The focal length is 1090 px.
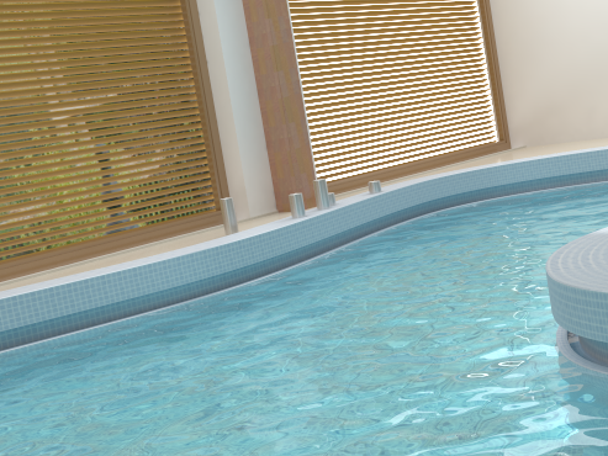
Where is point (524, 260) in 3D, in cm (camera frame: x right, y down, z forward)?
(144, 21, 710)

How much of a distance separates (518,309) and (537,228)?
295 centimetres

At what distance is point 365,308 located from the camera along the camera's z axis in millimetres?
6375

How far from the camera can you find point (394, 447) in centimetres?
377

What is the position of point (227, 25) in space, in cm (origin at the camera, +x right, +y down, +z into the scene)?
(-71, -190, 1025)

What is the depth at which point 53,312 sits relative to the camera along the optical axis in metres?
7.13

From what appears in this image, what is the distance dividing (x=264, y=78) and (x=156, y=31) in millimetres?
1097

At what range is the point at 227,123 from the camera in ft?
33.9

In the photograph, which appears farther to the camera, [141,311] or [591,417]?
[141,311]

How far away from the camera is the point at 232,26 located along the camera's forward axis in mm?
10305

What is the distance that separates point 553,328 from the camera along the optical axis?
510 centimetres

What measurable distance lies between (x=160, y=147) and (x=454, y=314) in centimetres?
505

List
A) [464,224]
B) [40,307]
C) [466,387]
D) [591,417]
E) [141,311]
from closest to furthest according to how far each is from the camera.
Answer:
[591,417]
[466,387]
[40,307]
[141,311]
[464,224]

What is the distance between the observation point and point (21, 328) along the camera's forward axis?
7115mm

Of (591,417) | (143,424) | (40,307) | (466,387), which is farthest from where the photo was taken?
(40,307)

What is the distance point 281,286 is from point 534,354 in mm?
3246

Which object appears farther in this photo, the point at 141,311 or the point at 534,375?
the point at 141,311

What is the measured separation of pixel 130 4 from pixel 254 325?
182 inches

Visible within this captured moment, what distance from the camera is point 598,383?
4.10 m

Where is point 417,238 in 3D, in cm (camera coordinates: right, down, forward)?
(94, 9, 905)

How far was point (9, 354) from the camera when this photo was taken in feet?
22.5

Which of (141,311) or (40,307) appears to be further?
(141,311)

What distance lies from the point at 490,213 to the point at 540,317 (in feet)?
15.1
